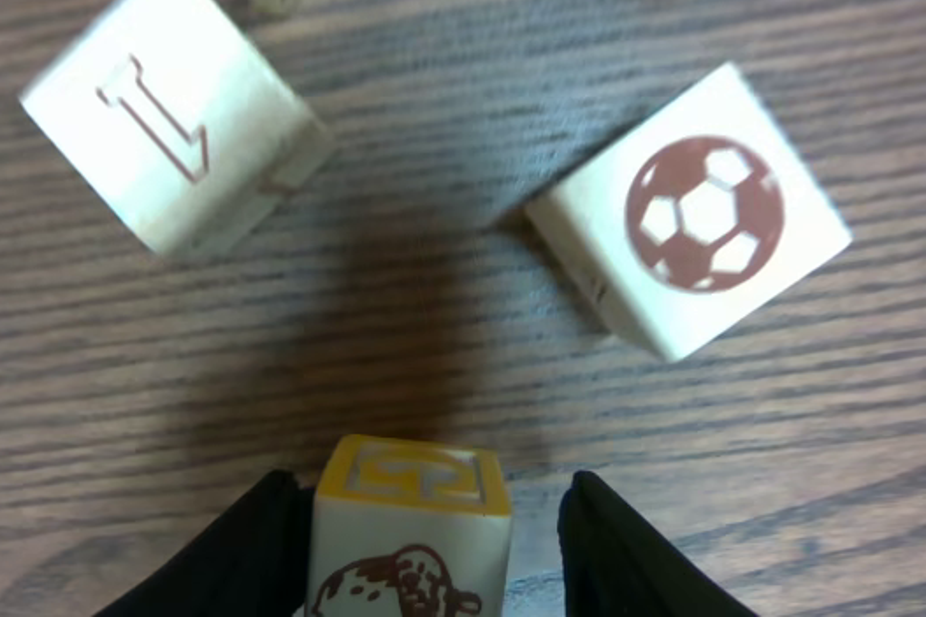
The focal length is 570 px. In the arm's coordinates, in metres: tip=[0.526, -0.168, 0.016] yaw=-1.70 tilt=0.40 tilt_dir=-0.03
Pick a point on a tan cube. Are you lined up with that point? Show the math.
Tan cube: pixel (691, 222)
Going straight down, the gripper lands at: (412, 503)
Offset right in the image ≈ 0.038 m
Offset up in the image ≈ 0.046 m
Image right, in the arm's axes = (cos(yaw), sin(yaw)) = (cos(-1.70), sin(-1.70)) = (-0.129, -0.992)
Image up, in the arm's axes = (-sin(yaw), cos(yaw)) = (0.992, -0.129)
Move = offset right · image right + offset up · image up = 0.038 · (-0.129, -0.992) + 0.046 · (0.992, -0.129) = (0.041, -0.044) m
Target = tip + move = (0.526, -0.168) + (0.041, -0.044) = (0.567, -0.212) m
Distance to move = √(0.041² + (-0.044)²) = 0.060 m
Lined up (within 0.02 m)? 0.060 ≥ 0.02, so no
